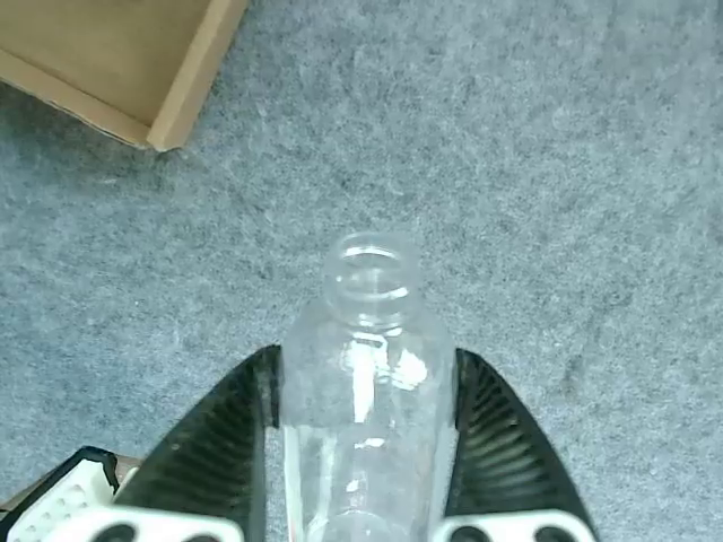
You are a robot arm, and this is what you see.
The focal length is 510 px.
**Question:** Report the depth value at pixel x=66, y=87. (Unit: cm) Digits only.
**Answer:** 20.4

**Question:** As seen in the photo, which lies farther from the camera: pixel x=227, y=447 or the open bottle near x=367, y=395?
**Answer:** open bottle near x=367, y=395

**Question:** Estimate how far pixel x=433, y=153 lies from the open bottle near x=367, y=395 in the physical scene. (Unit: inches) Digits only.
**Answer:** 5.2

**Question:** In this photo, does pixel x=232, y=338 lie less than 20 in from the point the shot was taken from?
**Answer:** yes

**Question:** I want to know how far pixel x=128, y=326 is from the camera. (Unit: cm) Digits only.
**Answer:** 24.2

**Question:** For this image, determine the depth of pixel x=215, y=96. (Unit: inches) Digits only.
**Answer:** 8.7

